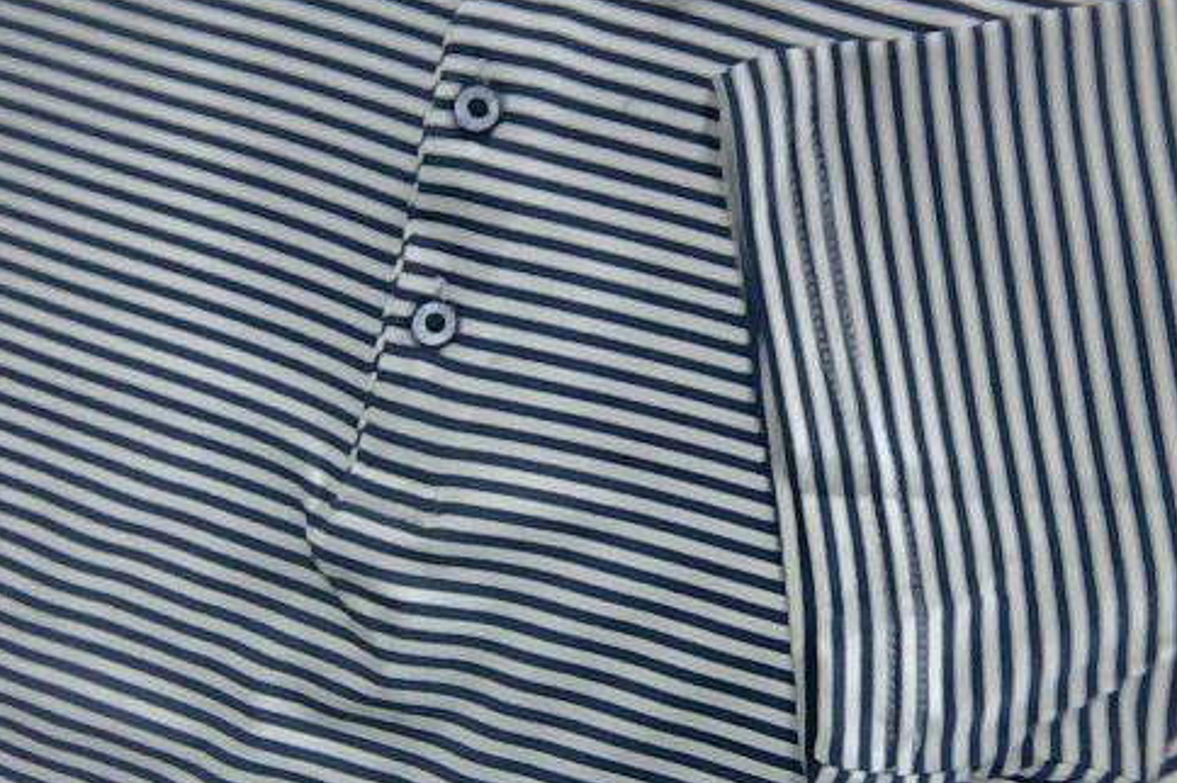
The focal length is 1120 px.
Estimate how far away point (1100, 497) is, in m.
0.244
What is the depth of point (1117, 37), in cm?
24.5
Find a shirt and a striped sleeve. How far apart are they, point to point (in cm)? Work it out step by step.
Shirt: at (601, 361), depth ≈ 25.9 cm
Striped sleeve: at (1061, 251), depth ≈ 24.6 cm
Gap in the image plane ≈ 10.4 cm
Depth gap = 25.9 − 24.6 = 1.3 cm
Straight-line distance = √(gap in the image plane² + depth gap²) = √(10.4² + 1.3²) = 10.5 cm
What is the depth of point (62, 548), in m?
0.270
